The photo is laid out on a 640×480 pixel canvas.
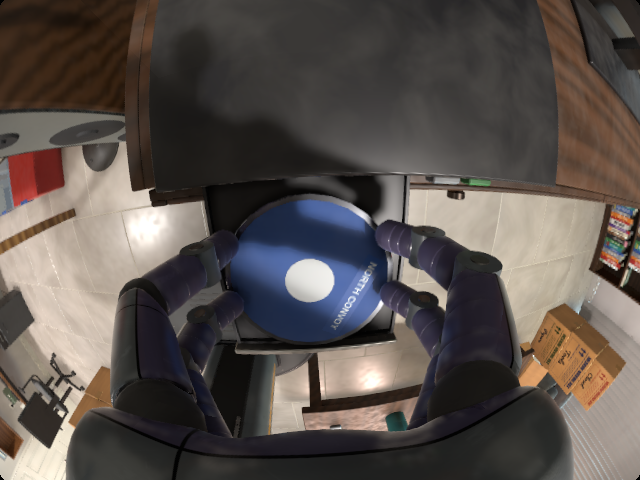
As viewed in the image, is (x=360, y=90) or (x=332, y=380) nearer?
(x=360, y=90)

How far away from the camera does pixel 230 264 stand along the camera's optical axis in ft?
0.511

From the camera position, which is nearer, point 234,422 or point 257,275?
point 257,275

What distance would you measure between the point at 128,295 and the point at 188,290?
3.2cm

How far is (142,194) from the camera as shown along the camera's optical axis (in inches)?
31.67

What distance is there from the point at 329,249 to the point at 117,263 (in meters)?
1.279

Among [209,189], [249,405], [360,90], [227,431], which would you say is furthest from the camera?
[249,405]

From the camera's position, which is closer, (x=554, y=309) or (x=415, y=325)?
(x=415, y=325)

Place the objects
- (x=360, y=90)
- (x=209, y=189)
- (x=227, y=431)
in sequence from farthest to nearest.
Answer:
(x=209, y=189), (x=360, y=90), (x=227, y=431)

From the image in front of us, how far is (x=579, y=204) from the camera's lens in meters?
0.964

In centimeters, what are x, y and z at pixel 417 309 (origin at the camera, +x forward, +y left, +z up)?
(12.9, -5.8, -4.1)

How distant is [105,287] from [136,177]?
134.1 centimetres

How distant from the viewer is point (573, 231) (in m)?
1.037

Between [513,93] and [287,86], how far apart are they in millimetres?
161

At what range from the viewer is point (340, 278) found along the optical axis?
16.4 centimetres

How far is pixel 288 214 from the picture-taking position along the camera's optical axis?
14.8 cm

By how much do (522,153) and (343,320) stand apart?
192 mm

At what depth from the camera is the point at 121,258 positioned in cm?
89.6

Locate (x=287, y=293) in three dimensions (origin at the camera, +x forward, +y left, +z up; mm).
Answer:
(165, 23, -38)

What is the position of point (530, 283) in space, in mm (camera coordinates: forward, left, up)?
(1139, -1400, -289)

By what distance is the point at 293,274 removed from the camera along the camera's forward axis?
0.526 feet

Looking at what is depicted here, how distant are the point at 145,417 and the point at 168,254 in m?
1.085

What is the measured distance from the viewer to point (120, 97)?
24.0cm
